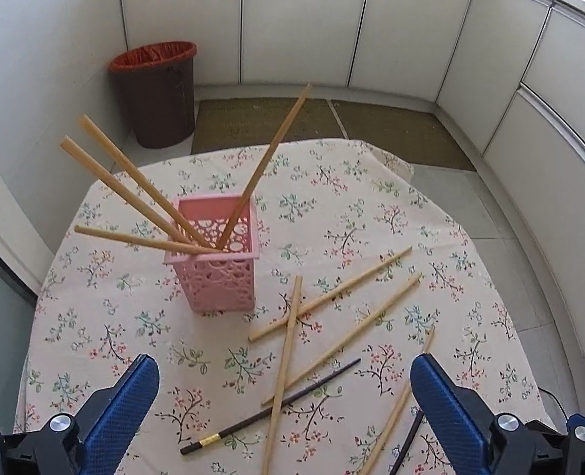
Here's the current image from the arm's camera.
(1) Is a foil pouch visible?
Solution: no
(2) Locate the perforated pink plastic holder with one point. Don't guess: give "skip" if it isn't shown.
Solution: (218,270)
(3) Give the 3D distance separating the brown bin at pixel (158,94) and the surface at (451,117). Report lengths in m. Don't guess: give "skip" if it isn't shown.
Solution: 1.062 m
